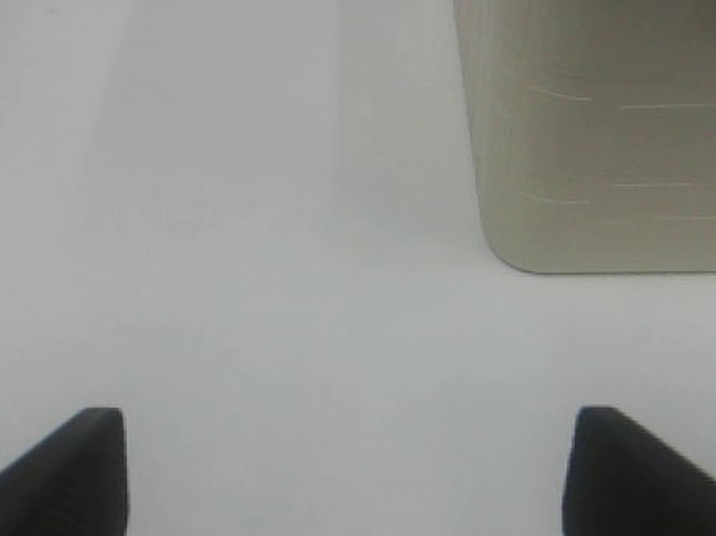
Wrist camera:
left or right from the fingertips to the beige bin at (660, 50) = right
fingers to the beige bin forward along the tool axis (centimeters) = 19.1
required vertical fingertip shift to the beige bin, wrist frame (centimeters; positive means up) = 3.8
